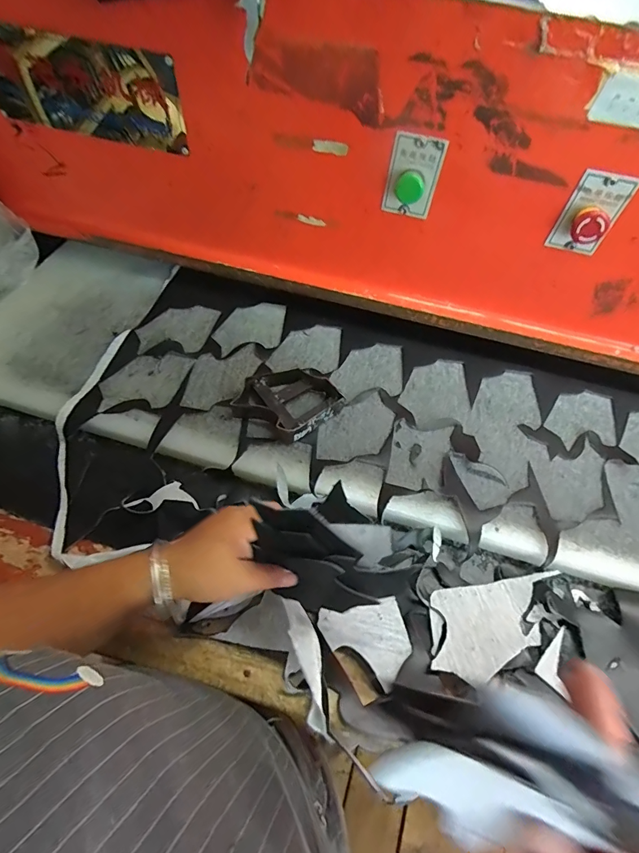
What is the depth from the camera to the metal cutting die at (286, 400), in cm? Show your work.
Edge pixels: (229, 404), (344, 404)
Real size parallel to the image plane ≈ 16.3 cm
Size in pixels = 344 - 229 = 115 px
Focal length ≈ 410 px
Depth = focal length * real size / size in pixels = 410 * 16.3 / 115 = 58.1 cm
